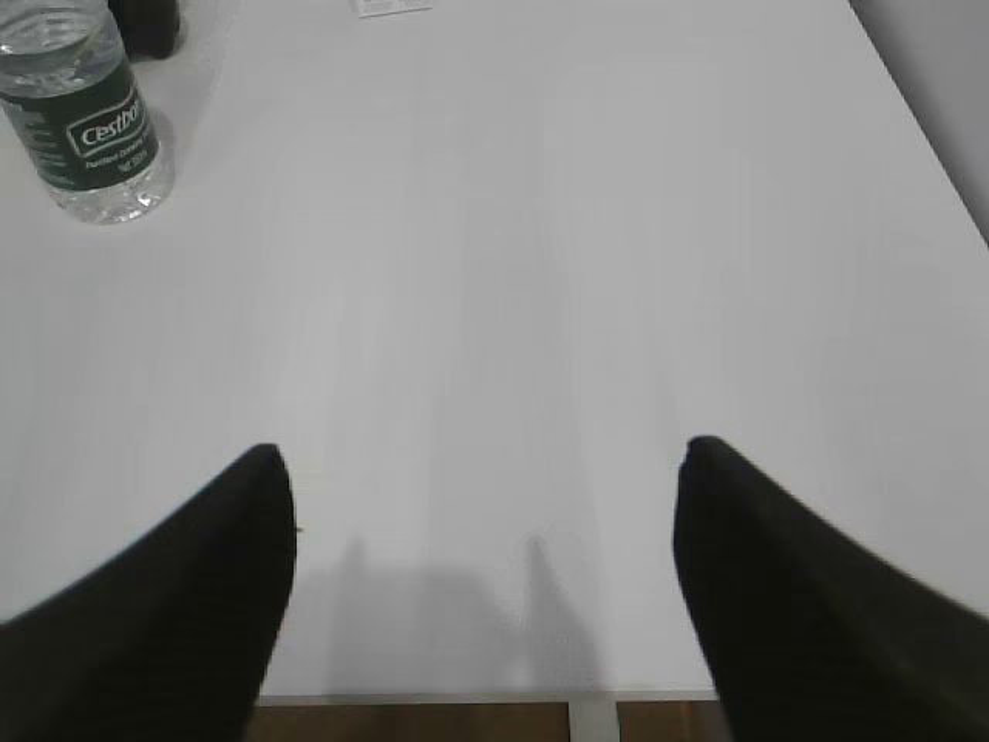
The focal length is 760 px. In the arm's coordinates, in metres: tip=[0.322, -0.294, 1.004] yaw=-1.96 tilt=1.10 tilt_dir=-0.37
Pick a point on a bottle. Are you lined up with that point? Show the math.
Bottle: at (70, 99)
Where the gripper would land, going straight down: (497, 738)
Error right in the image ≈ -0.174 m
Error up in the image ≈ 0.226 m
Image right, in the arm's axes = (cos(yaw), sin(yaw)) = (cos(-1.96), sin(-1.96)) = (-0.379, -0.925)
Image up, in the arm's axes = (-sin(yaw), cos(yaw)) = (0.925, -0.379)
Move = error right * image right + error up * image up = -0.174 * (-0.379, -0.925) + 0.226 * (0.925, -0.379) = (0.275, 0.075) m
New position = tip + move = (0.322, -0.294) + (0.275, 0.075) = (0.597, -0.219) m
Distance to move = sqrt(0.275^2 + 0.075^2) = 0.285 m
Lined up (within 0.02 m)? 0.285 >= 0.02, so no
